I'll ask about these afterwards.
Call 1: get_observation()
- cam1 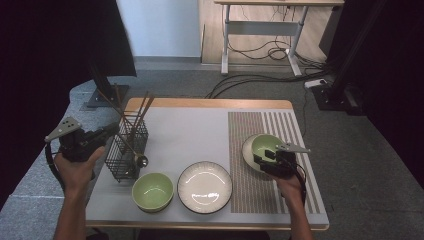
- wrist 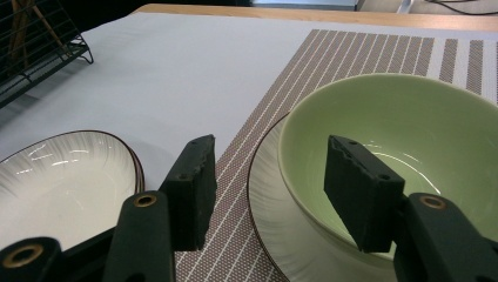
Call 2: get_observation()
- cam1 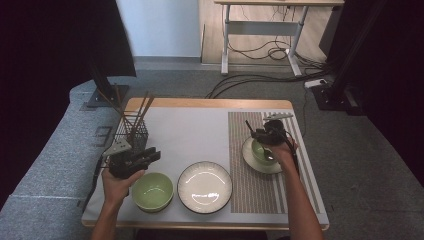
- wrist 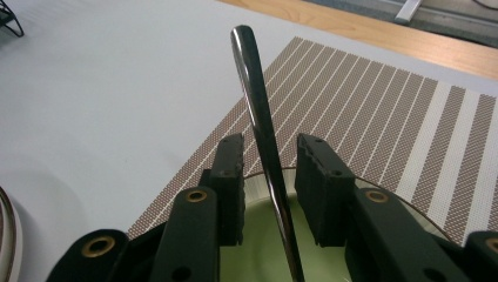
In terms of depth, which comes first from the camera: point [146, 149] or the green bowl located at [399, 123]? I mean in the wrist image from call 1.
the green bowl located at [399, 123]
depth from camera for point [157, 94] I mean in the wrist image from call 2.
26.4 centimeters
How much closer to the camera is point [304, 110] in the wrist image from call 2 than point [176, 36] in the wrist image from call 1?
20.6 centimeters
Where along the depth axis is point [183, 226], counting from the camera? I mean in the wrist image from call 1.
7.5 centimeters
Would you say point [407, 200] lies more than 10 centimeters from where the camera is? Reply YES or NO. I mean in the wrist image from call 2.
YES
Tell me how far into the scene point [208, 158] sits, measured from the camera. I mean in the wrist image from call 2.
21.6 centimeters
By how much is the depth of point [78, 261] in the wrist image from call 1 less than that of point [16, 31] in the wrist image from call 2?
29.1 centimeters
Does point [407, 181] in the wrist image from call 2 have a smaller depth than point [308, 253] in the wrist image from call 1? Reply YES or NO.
NO
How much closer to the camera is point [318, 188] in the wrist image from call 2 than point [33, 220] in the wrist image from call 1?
14.5 centimeters
